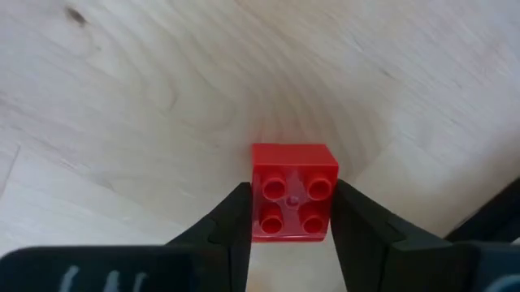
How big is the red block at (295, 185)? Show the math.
Physical size ≈ 3.9 cm
Opposite edges: (295, 144), (295, 241)
Apparent size = 241 − 144 = 97 px
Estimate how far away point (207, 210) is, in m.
0.127
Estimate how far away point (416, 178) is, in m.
0.127
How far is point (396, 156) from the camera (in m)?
0.121
